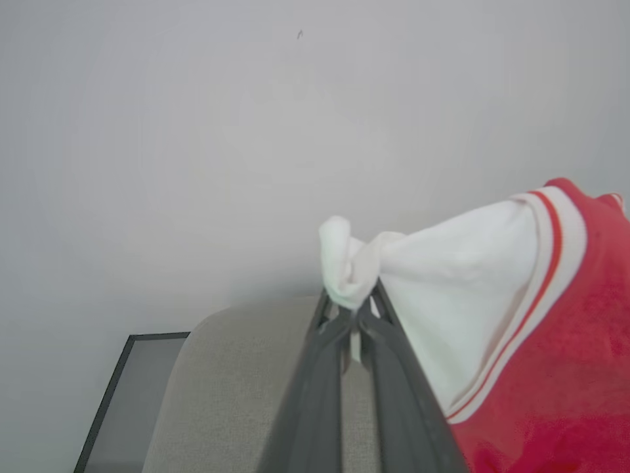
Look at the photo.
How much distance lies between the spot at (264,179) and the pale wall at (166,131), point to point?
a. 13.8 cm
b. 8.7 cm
a

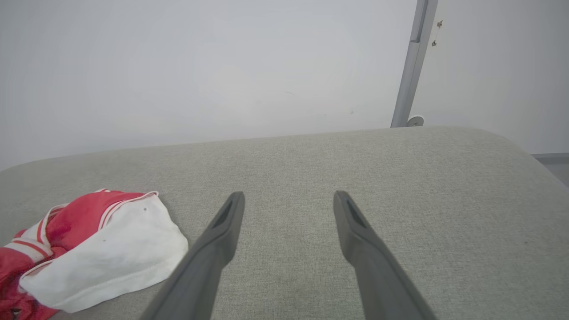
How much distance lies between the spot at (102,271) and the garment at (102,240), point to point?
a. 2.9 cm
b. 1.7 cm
a

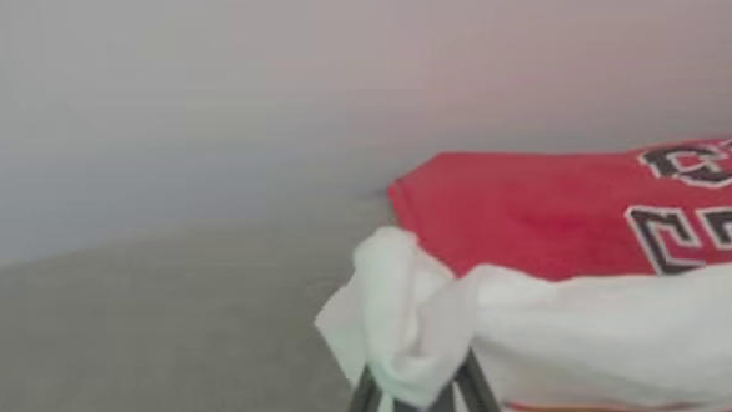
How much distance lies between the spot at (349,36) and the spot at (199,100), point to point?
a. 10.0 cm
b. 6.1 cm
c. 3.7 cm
a

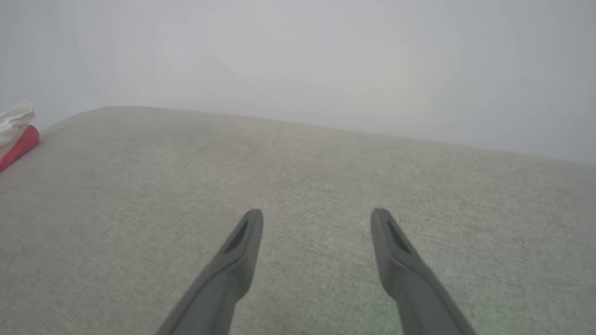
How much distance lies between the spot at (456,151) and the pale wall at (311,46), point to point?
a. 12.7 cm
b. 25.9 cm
b

